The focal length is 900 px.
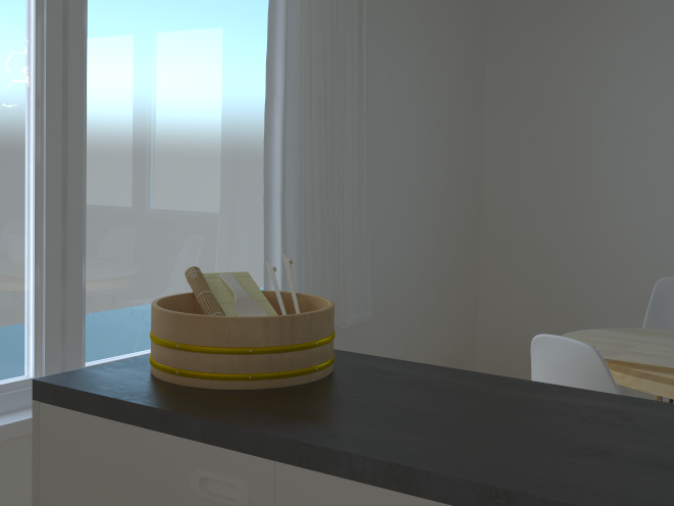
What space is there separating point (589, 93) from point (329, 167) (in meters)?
1.92

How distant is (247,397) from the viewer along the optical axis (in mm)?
1666

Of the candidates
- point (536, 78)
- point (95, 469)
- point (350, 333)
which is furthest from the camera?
point (536, 78)

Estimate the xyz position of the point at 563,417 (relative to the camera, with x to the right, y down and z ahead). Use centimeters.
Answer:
(39, 28, 155)

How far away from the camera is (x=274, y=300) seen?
2.06m

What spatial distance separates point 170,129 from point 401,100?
1.58 m

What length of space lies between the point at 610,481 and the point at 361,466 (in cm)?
36

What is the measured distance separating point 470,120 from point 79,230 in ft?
9.43

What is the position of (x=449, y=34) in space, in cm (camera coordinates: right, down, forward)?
(64, -125, 510)

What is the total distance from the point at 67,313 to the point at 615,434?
221 cm

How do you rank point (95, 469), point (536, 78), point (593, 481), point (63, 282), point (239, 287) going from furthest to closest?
point (536, 78), point (63, 282), point (239, 287), point (95, 469), point (593, 481)

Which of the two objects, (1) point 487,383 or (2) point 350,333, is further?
(2) point 350,333

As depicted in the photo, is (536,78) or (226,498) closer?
(226,498)

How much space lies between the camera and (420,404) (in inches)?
64.2

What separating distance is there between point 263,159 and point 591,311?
2394 millimetres

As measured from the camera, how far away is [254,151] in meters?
3.95

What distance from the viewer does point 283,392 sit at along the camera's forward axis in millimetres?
1707

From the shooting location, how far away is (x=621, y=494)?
1.19 metres

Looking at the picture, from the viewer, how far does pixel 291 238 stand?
3927mm

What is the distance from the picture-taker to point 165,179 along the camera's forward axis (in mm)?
3544

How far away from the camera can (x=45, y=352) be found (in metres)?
3.12

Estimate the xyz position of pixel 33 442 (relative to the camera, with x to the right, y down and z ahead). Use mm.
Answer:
(-585, 364, 1793)
